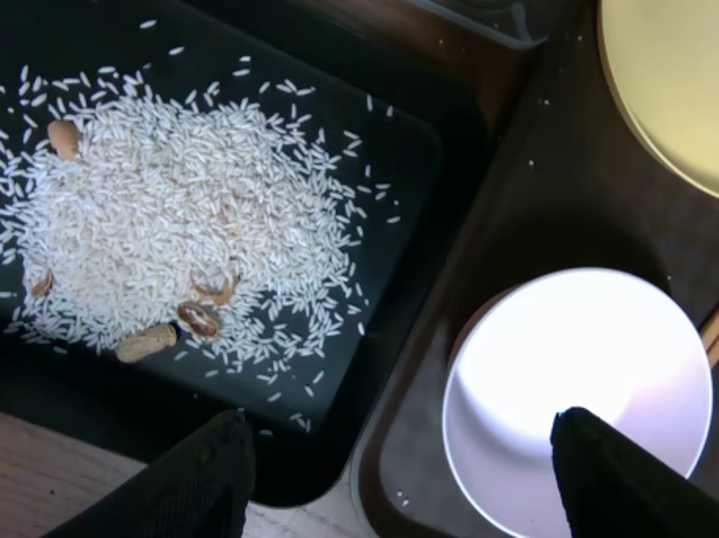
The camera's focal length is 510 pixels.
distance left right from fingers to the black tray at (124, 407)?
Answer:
I'd say 0.119 meters to the left.
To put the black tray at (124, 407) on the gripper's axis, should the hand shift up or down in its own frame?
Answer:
Go down.
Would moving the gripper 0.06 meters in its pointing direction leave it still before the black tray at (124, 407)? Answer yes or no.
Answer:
yes
